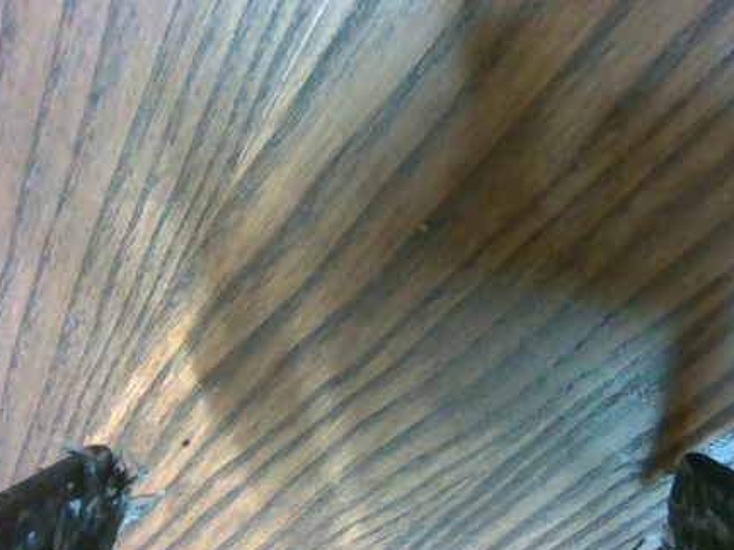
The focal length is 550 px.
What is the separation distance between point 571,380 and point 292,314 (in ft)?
0.173

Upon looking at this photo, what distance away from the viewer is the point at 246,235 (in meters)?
0.102

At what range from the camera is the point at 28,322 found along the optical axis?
0.132m

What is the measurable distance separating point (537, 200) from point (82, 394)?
11.6 cm

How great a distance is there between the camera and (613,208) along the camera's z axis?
0.261 feet

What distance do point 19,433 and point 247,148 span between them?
0.114m

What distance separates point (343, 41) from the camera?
81 millimetres

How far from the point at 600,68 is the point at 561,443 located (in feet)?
0.218

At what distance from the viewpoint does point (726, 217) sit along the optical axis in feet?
0.246

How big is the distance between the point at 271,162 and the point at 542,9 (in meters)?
0.048

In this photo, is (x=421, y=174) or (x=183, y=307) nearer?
(x=421, y=174)

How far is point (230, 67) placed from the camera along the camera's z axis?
0.089 meters

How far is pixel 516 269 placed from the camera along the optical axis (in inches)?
3.49

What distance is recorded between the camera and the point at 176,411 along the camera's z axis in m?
0.130

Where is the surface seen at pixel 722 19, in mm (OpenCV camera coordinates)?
(44, -32, 65)

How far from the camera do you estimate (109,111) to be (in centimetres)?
9.9

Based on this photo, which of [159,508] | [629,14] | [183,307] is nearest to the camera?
[629,14]

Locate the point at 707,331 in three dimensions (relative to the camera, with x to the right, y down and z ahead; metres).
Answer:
(0.054, 0.009, 0.083)

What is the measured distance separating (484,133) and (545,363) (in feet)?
0.136

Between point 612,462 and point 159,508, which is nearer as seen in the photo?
point 612,462

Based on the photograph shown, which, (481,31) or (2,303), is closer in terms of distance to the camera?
(481,31)

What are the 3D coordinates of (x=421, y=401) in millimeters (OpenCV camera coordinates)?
(11, 24, 107)

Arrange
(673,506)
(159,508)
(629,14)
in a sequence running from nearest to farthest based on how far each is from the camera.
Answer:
(629,14), (673,506), (159,508)
